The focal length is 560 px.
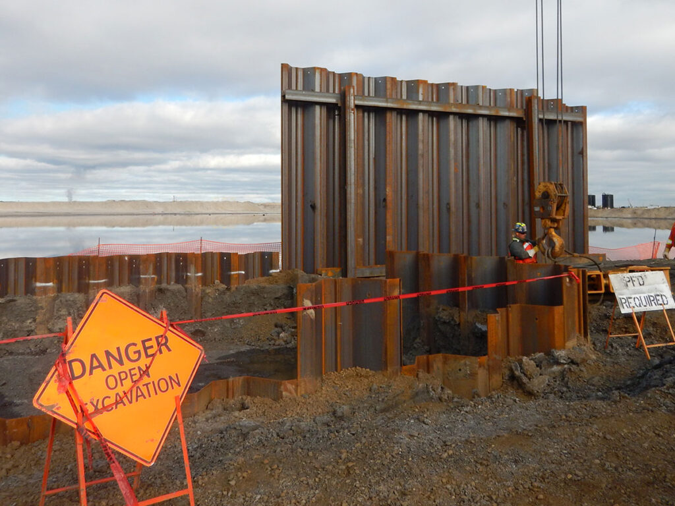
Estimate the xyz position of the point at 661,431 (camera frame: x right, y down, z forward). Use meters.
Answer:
(2.88, 1.59, 5.00)

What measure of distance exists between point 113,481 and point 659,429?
476 cm

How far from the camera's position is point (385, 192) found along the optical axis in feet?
38.2

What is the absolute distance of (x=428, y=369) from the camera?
23.3 feet

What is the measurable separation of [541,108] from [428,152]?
3023mm

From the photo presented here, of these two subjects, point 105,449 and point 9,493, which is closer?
point 105,449

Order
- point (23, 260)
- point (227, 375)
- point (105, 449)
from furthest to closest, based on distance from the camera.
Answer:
1. point (23, 260)
2. point (227, 375)
3. point (105, 449)

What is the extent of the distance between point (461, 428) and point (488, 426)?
28cm

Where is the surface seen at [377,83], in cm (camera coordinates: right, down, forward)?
(83, -355, 1174)

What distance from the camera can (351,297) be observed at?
7082mm

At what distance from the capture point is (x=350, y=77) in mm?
11461

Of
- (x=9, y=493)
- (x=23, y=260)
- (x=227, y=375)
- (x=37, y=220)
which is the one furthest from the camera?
(x=37, y=220)

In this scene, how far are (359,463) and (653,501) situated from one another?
84.3 inches

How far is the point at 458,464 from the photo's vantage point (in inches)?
180

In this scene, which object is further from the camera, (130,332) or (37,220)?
(37,220)

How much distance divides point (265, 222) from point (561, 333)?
146 ft

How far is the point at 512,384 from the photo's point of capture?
277 inches

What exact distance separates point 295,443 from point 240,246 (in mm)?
16236

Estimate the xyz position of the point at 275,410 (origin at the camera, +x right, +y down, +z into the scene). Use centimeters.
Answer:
(-70, 178, 638)

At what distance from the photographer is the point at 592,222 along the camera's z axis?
2211 inches

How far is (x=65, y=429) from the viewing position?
19.4 feet

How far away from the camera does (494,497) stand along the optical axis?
13.2ft

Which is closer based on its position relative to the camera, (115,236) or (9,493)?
(9,493)
